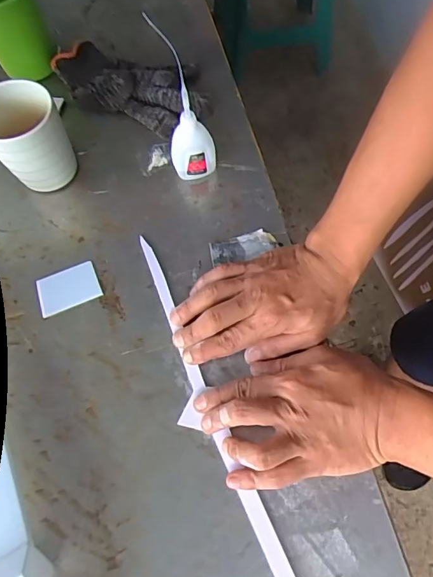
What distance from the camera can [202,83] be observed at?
52.7 centimetres

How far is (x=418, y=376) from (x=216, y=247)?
50.3 cm

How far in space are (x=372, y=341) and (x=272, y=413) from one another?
2.977ft

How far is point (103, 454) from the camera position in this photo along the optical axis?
15.10 inches

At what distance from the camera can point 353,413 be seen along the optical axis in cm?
34.0

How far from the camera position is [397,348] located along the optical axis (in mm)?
783

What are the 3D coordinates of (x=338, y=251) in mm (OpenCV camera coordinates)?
(105, -32, 377)

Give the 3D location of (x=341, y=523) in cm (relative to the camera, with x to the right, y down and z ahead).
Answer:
(9.7, 17.9, 35.1)

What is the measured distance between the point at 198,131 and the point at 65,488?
1.084 feet

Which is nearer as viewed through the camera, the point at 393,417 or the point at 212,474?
the point at 393,417

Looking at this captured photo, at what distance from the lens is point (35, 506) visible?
37.3 cm

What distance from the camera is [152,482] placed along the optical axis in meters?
0.373

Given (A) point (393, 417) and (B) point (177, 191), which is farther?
(B) point (177, 191)

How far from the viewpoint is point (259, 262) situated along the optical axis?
405 millimetres

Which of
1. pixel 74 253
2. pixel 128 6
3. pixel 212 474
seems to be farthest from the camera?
pixel 128 6

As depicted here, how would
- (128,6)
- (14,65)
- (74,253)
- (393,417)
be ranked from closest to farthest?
(393,417), (74,253), (14,65), (128,6)

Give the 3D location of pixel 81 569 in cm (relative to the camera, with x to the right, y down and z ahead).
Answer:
(-9.8, 20.5, 35.4)

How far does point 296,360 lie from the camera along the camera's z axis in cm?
37.8

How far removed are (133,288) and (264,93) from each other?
129.1 cm

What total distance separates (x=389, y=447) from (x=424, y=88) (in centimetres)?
25.9

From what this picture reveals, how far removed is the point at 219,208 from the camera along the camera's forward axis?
466 mm

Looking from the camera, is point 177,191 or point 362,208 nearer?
point 362,208

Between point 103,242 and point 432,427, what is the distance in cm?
33.6
